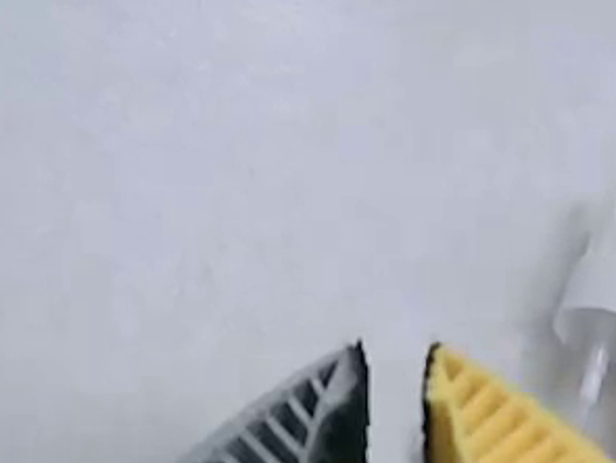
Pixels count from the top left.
Input: Give me the depth of the spot at 356,220. Measure in m.
Output: Depth: 0.263 metres.
Input: From the viewpoint of this shot, is the spot at 255,124 under 0.4 metres away? Write 1 for yes and 0 for no.
Output: 1
Input: How far is the spot at 78,224 from where the picture was taken, in m?
Output: About 0.292 metres.
Input: Which lies at the greater depth: the spot at 383,49 or the spot at 422,332?
Output: The farther one is the spot at 383,49.
